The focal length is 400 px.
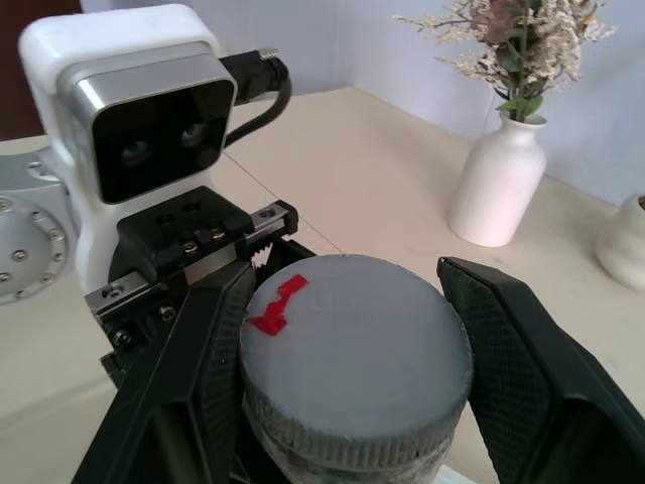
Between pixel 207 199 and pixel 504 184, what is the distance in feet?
1.189

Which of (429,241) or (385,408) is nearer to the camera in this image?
(385,408)

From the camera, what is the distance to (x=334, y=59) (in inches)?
36.03

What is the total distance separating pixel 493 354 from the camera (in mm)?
75

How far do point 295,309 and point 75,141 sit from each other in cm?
7.6

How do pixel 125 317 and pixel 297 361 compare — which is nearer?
pixel 297 361

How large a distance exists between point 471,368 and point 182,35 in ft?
0.344

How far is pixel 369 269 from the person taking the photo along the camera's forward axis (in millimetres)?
98

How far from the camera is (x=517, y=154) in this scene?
406 millimetres

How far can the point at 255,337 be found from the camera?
8.1 cm

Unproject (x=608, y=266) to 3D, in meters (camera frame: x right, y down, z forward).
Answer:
(0.315, 0.033, 0.429)

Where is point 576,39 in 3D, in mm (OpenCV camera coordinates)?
(189, -143, 290)

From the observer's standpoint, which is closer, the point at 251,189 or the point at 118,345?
the point at 118,345

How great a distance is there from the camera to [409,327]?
8.3cm

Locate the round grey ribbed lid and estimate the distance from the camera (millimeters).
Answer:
(354,353), 78 millimeters

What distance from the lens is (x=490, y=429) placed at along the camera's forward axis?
77mm

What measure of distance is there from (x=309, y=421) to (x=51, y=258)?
15.9 cm

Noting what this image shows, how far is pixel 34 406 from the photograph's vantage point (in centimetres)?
26.5
